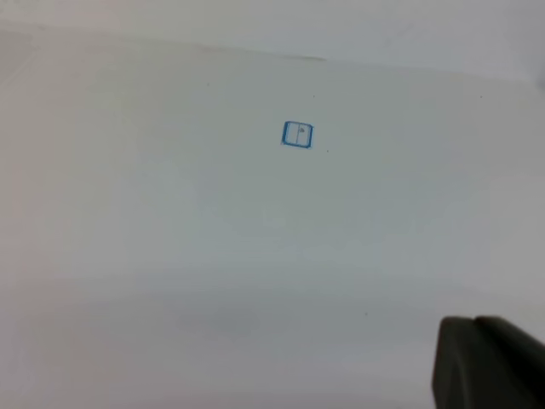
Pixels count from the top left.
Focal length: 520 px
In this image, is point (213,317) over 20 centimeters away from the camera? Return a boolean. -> True
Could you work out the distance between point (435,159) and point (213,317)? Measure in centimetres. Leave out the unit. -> 27.5
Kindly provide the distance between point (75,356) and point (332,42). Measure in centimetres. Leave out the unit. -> 44.0
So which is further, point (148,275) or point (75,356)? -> point (148,275)
